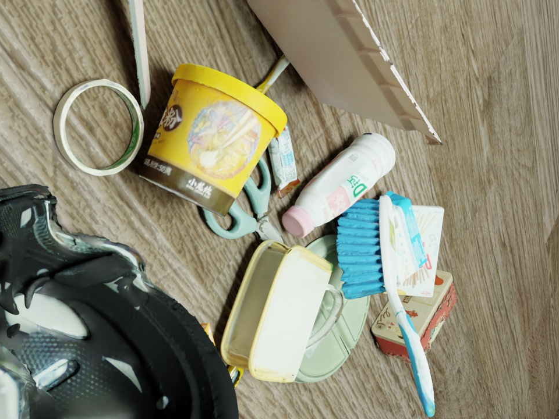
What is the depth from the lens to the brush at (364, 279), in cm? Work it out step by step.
Edges: (390, 191), (426, 414)
True span parallel to the image plane ≈ 29.7 cm
Span in pixels = √((426 - 390)² + (414 - 191)²) = 226 px
Focal length ≈ 530 px
Distance = focal length · true span / span in pixels = 530 · 29.7 / 226 = 69.7 cm
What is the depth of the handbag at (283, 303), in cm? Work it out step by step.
Edges: (284, 244), (234, 384)
True span parallel to the image plane ≈ 19.2 cm
Span in pixels = √((284 - 234)² + (384 - 244)²) = 149 px
Distance = focal length · true span / span in pixels = 530 · 19.2 / 149 = 68.3 cm
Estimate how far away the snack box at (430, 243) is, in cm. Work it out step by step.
Edges: (420, 205), (409, 296)
True span parallel to the image plane ≈ 15.6 cm
Span in pixels = √((420 - 409)² + (296 - 205)²) = 92 px
Distance = focal length · true span / span in pixels = 530 · 15.6 / 92 = 89.9 cm
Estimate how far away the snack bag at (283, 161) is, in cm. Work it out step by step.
Edges: (287, 125), (280, 197)
True span parallel to the image plane ≈ 9.0 cm
Span in pixels = √((287 - 280)² + (197 - 125)²) = 72 px
Distance = focal length · true span / span in pixels = 530 · 9.0 / 72 = 66.2 cm
